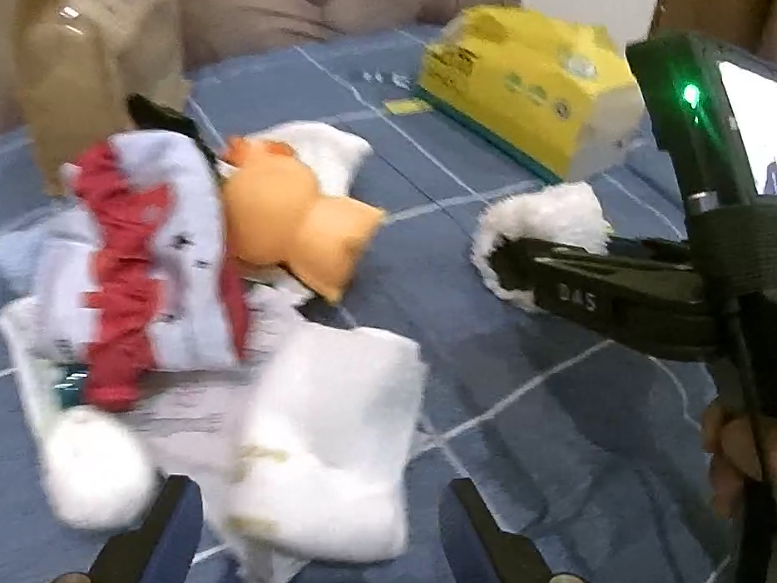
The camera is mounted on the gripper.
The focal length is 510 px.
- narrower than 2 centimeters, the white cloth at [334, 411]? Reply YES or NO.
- NO
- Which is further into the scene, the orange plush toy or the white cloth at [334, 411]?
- I think the orange plush toy.
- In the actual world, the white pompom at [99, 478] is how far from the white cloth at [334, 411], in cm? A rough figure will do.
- Around 9 centimeters, point to point.
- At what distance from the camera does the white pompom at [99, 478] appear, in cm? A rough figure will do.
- About 16 centimeters from the camera.
